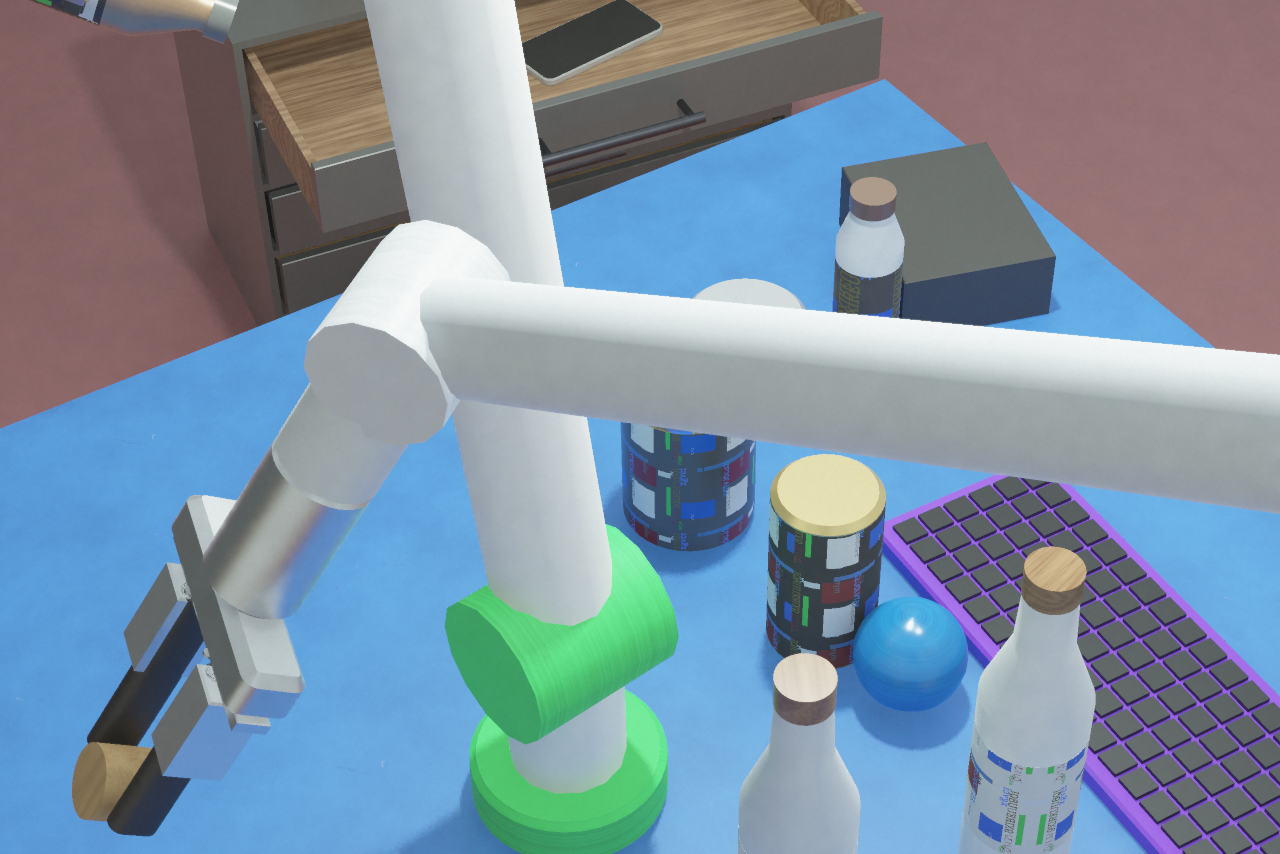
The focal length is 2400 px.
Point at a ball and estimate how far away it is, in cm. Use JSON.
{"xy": [910, 654], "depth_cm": 135.9}
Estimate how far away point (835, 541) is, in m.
1.348
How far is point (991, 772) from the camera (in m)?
1.245
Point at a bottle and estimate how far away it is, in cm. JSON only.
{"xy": [869, 252], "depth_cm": 155.8}
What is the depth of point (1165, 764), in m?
1.351
